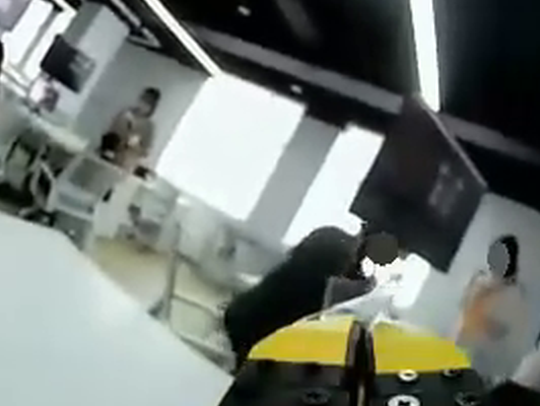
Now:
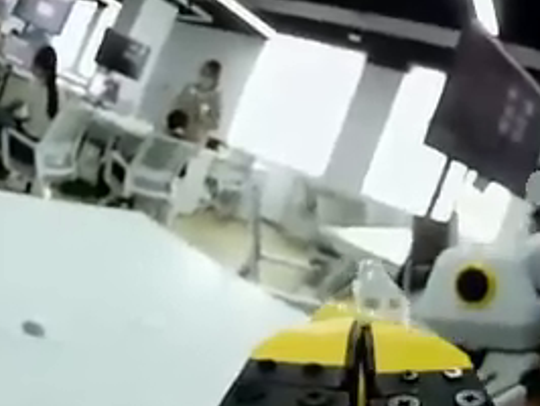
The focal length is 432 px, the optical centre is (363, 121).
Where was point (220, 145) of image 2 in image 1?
[148, 173]
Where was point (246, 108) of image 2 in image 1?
[179, 142]
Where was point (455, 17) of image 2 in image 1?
[399, 84]
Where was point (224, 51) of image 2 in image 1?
[166, 81]
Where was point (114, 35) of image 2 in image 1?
[63, 43]
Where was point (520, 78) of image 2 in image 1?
[455, 154]
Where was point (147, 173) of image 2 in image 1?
[72, 191]
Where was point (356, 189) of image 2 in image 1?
[277, 239]
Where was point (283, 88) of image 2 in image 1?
[219, 126]
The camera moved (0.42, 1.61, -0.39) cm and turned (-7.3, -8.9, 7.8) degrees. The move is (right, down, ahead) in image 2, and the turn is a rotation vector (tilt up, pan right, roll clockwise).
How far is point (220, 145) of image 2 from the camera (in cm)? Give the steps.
Same point in image 1: (148, 173)
Lens distortion: too large to triangulate
Depth by eye: about 473.8 cm
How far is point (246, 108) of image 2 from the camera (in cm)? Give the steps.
Same point in image 1: (179, 142)
Lens distortion: too large to triangulate
Depth by eye: about 557.3 cm
